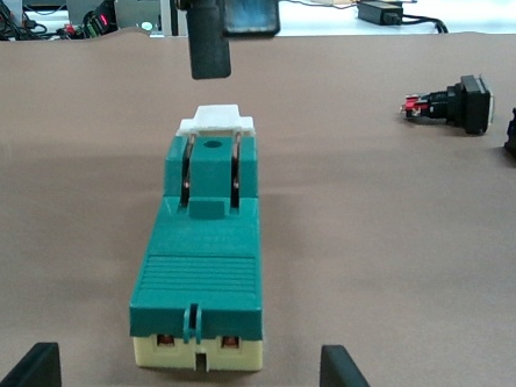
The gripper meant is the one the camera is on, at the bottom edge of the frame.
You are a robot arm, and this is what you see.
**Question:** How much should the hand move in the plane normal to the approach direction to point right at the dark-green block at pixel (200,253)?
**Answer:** 0.3 cm to the right, then 4.2 cm up.

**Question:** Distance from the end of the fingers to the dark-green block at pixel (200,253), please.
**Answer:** Roughly 4.3 cm.

